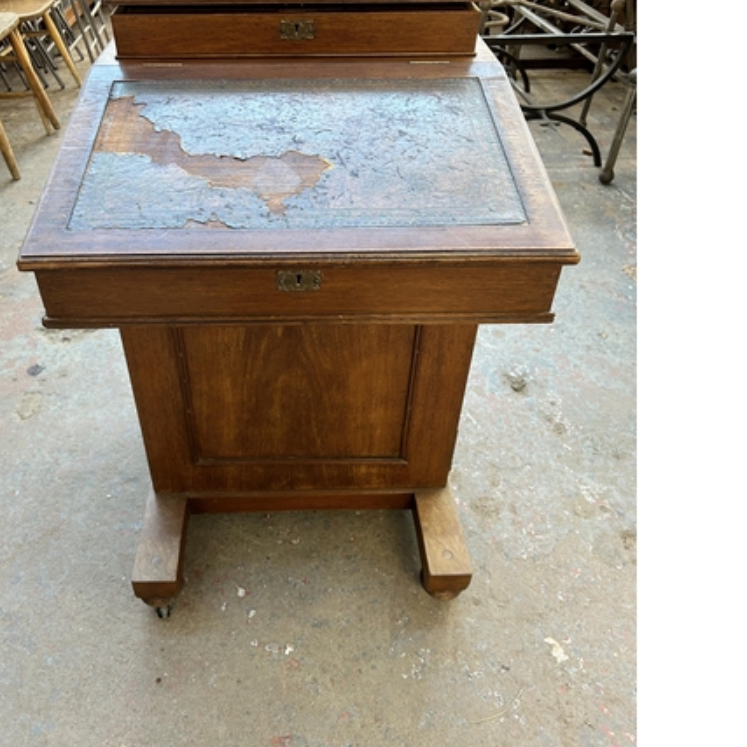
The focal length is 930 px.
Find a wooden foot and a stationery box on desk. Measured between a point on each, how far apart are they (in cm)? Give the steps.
Wooden foot: pixel (441, 544), depth ≈ 130.2 cm
Stationery box on desk: pixel (298, 18), depth ≈ 119.6 cm
Difference in the image plane ≈ 73.5 cm
Depth difference = 130.2 − 119.6 = 10.6 cm
Straight-line distance = √(difference in the image plane² + depth difference²) = √(73.5² + 10.6²) = 74.3 cm
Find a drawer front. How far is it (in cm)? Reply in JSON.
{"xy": [300, 293], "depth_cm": 96.9}
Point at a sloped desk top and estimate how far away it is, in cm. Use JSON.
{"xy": [298, 165], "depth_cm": 103.7}
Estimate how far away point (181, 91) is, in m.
1.148
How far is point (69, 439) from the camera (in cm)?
156.9
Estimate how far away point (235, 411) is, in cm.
126.6
